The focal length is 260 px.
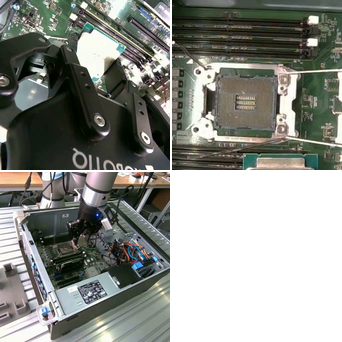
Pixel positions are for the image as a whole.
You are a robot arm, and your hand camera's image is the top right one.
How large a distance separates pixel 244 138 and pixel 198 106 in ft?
0.18

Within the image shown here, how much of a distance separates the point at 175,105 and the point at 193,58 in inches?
1.87

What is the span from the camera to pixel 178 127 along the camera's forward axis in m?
0.25

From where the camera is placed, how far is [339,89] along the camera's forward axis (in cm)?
24.2

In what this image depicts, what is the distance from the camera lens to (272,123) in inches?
9.50

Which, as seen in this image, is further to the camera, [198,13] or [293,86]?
[198,13]

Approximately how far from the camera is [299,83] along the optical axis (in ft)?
0.81

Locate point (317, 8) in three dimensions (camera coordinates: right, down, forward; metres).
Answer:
(0.057, -0.072, 0.243)

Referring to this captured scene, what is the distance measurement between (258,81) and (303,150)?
0.08m

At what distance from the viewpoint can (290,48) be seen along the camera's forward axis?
24.7 cm

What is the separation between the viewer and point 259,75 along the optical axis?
0.25 meters

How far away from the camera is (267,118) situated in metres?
0.24

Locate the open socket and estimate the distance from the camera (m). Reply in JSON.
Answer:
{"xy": [244, 101], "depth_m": 0.245}

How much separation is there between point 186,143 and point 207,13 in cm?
12.9

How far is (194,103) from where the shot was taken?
0.25 meters

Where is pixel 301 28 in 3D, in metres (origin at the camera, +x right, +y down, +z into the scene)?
(0.043, -0.054, 0.245)
